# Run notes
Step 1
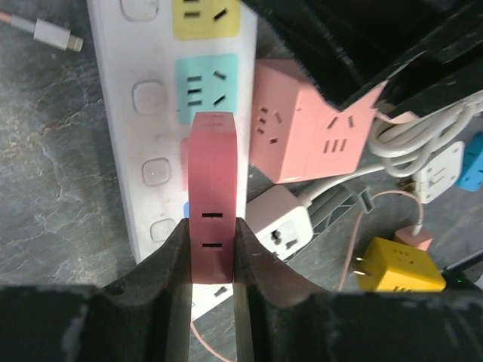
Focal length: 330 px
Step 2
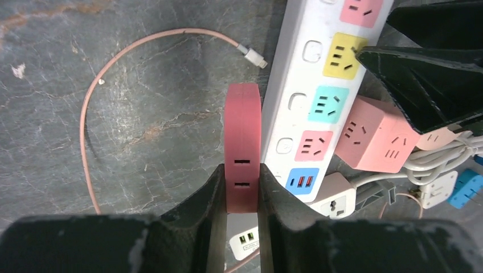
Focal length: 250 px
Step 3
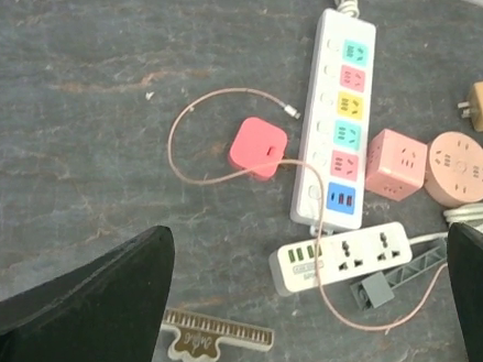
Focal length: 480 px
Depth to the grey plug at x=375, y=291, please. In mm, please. 500 millimetres
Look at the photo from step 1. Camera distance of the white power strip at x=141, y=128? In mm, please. 160 millimetres
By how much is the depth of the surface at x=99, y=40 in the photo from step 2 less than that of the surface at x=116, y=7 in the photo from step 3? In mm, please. 418 millimetres
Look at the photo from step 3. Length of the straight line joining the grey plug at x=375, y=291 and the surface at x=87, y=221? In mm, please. 303 millimetres
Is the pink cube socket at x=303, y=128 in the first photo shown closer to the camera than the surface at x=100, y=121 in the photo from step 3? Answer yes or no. yes
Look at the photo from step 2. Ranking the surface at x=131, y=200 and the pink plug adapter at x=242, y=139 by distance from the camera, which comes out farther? the surface at x=131, y=200
